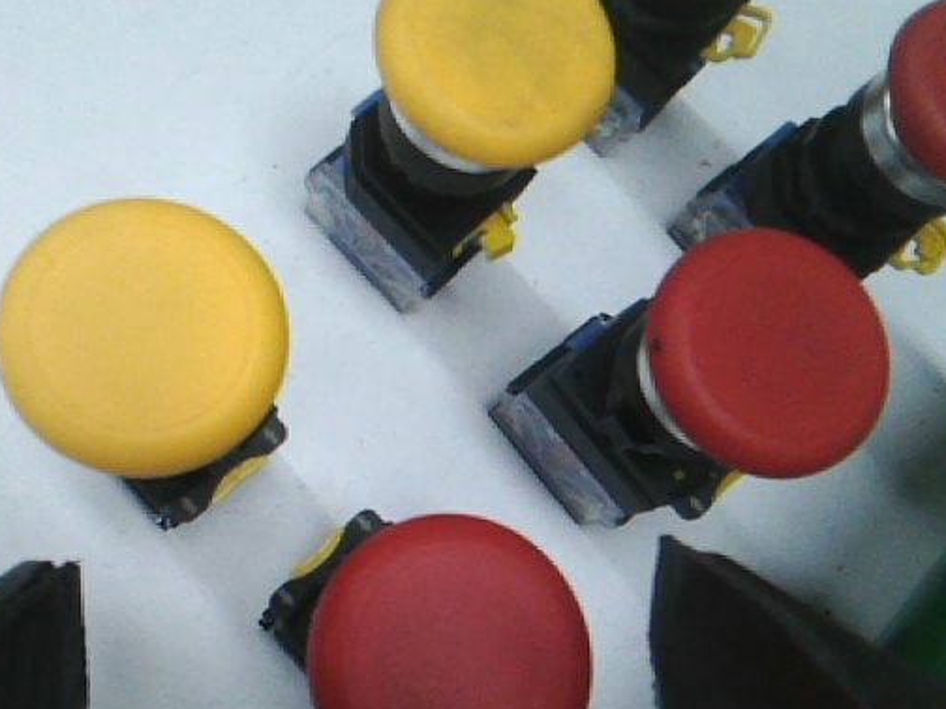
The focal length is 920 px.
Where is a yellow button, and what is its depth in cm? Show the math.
Location: (143, 316)
Edge pixels: (5, 291), (281, 383)
Apparent size = √((281 - 5)² + (383 - 291)²) = 291 px
Real size ≈ 3.8 cm
Depth = focal length × real size / apparent size = 920 × 3.8 / 291 = 12.0 cm
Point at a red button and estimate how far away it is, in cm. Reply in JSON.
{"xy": [447, 644], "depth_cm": 12.0}
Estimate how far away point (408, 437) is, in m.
0.20
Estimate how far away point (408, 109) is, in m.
0.14
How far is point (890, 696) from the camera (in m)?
0.08
